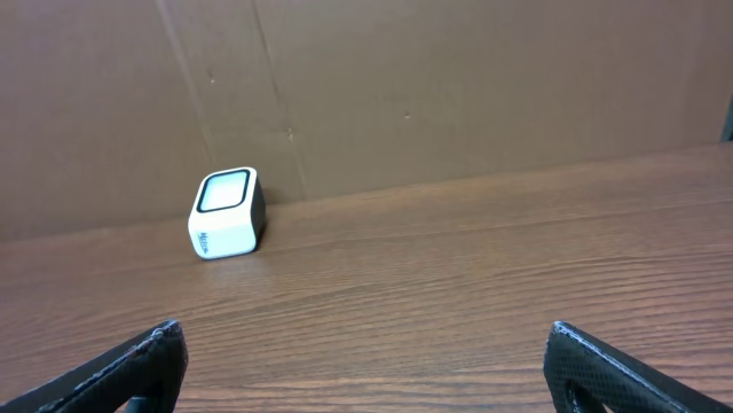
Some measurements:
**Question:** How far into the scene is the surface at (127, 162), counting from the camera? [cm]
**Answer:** About 66.3 cm.

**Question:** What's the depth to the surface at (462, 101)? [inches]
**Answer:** About 22.5 in.

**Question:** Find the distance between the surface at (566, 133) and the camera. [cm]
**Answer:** About 58.0 cm.

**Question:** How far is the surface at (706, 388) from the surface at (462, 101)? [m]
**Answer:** About 0.435 m.

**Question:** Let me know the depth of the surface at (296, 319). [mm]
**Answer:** About 382 mm.

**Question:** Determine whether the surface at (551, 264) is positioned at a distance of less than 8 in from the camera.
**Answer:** No.

